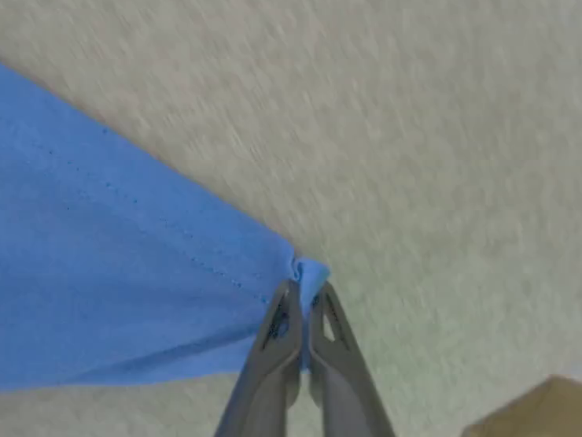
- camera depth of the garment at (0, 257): 0.106 meters.
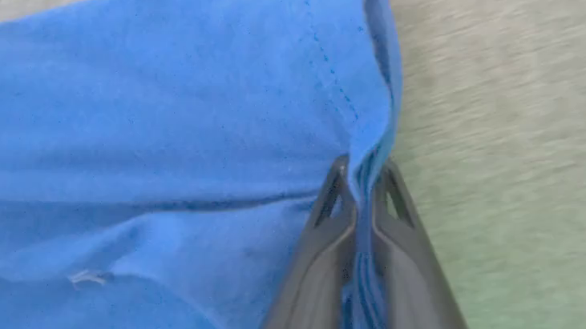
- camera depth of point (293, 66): 0.096 meters.
